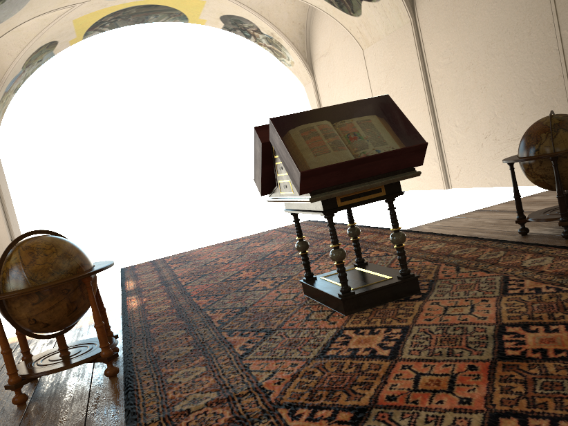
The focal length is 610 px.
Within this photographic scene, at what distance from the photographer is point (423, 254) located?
302 inches

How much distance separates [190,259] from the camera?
41.4ft

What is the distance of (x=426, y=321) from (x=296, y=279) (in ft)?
10.5

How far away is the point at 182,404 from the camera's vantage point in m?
4.36

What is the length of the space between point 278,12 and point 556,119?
15244 millimetres

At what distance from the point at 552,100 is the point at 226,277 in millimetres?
6654

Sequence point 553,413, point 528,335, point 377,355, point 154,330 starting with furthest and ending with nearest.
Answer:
point 154,330
point 377,355
point 528,335
point 553,413

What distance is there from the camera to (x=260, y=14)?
812 inches

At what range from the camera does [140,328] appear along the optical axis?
7.18 metres

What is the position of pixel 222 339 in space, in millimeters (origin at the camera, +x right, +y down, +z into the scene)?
(-582, 1210, 5840)

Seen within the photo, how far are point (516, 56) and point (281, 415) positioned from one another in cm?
996

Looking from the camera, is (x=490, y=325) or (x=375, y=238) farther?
(x=375, y=238)

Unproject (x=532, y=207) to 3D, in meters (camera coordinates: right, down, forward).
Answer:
(3.90, -0.09, 9.52)

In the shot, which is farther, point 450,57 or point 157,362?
point 450,57

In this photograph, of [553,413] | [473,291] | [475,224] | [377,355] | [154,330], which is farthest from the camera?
[475,224]

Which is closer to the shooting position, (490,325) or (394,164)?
(490,325)

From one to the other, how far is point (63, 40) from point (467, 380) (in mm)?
20080

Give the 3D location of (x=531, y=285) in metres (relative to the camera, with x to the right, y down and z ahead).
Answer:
(2.16, 0.63, 5.27)

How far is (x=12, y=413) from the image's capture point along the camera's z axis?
5187 millimetres

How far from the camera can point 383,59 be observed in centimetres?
1666

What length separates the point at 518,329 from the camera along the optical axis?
428 cm

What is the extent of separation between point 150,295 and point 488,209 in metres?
5.76

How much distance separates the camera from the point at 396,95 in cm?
1646
